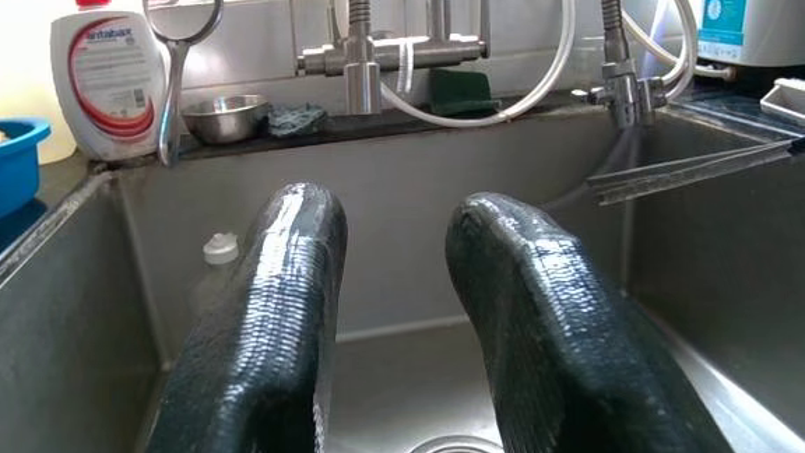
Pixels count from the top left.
Query: If someone looks at this photo as it is, which side, right or left, should they search for the bottle at (104,49)?
1. right
2. left
Result: 2.
Query: If this photo were printed on thin paper, held up to a light and viewed from the back, on which side would the bottle at (104,49) be: right or left?
1. right
2. left
Result: 1.
